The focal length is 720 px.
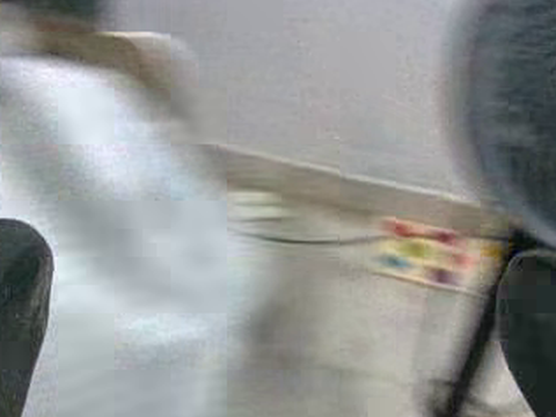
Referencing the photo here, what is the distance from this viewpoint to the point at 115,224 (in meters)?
0.197

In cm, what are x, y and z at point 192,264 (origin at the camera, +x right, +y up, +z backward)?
(-3.1, -2.1, -26.0)

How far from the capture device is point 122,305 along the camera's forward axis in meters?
0.187

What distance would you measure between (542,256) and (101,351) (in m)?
0.116

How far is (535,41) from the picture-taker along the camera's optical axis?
18.65 inches

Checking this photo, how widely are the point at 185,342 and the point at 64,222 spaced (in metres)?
0.047

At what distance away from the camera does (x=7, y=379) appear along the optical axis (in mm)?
83

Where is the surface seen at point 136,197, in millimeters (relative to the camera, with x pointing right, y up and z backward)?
(-42, 3, -210)

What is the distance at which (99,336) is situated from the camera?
17.7cm

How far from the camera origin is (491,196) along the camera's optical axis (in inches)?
20.11

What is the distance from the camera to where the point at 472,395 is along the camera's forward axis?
2.463 feet

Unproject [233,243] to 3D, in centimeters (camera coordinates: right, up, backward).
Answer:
(-1.7, -1.4, -27.4)

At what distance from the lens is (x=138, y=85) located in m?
0.297

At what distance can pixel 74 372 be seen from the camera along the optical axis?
17.1 cm

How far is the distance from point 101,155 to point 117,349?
0.193 ft
